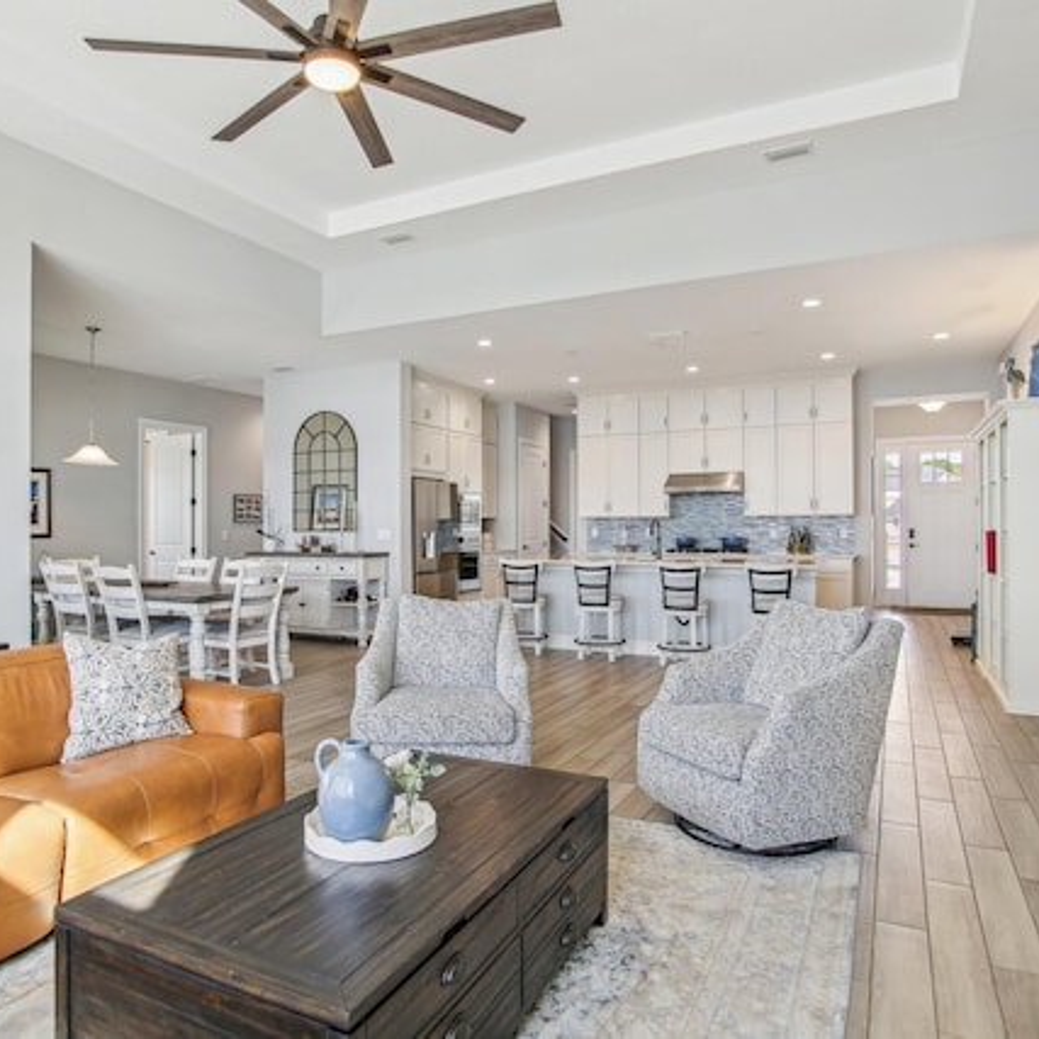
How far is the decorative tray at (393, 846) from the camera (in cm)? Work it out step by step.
Edges: (303, 841), (437, 825)
Real span ≈ 31.3 cm
Span in the image = sqrt((437 - 303)^2 + (841 - 825)^2) = 135 px
Focal length ≈ 790 px
Depth = focal length * real span / span in the image = 790 * 31.3 / 135 = 183.2 cm
